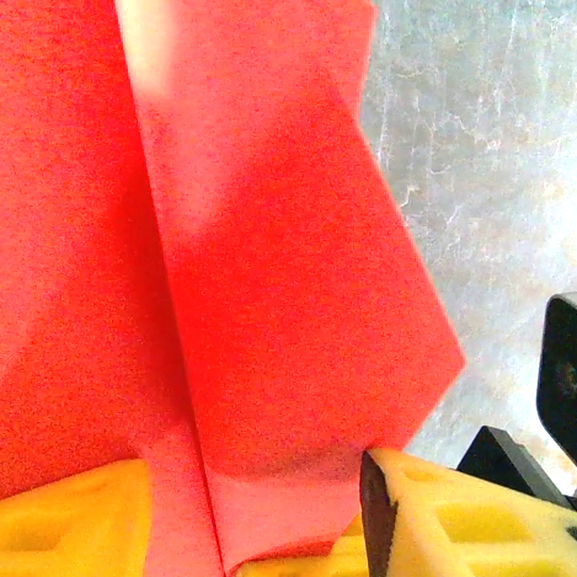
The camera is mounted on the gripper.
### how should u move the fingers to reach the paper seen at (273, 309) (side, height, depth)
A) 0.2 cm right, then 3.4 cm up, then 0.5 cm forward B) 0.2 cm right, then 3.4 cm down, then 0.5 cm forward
A)

